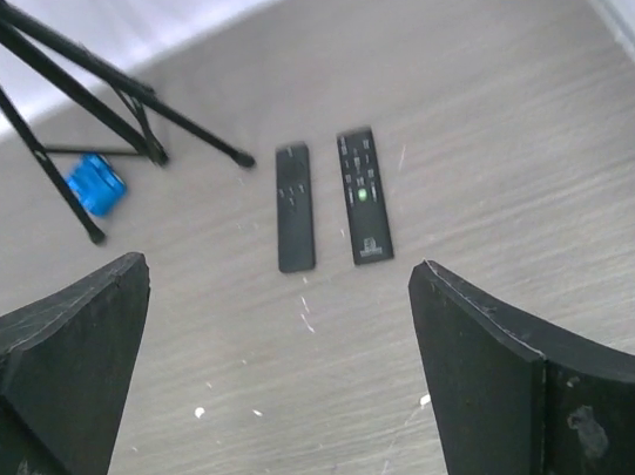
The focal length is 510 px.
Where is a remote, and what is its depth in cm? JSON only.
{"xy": [356, 142], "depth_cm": 56.2}
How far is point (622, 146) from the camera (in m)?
0.457
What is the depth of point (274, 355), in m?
0.508
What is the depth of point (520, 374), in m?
0.079
